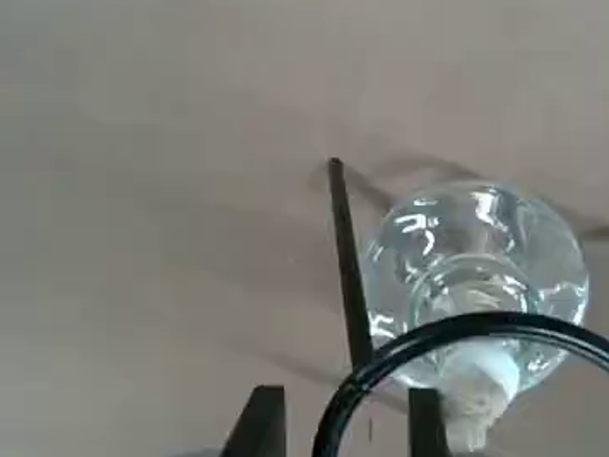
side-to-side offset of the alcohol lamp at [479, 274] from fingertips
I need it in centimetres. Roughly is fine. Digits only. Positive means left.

-4

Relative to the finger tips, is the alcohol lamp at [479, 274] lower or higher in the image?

higher

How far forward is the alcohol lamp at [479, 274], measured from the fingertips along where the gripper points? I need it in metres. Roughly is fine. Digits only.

0.05

